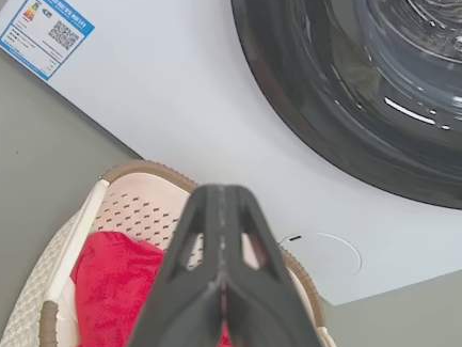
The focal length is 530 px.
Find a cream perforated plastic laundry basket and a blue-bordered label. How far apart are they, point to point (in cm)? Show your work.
Cream perforated plastic laundry basket: at (133, 204), depth ≈ 56.4 cm
Blue-bordered label: at (48, 28), depth ≈ 57.8 cm
Gap across the image ≈ 21.6 cm
Depth gap = 57.8 - 56.4 = 1.4 cm
Distance = √(gap across the image² + depth gap²) = √(21.6² + 1.4²) = 21.6 cm
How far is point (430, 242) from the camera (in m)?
0.666
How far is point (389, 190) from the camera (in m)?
0.583
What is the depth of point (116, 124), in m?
0.655
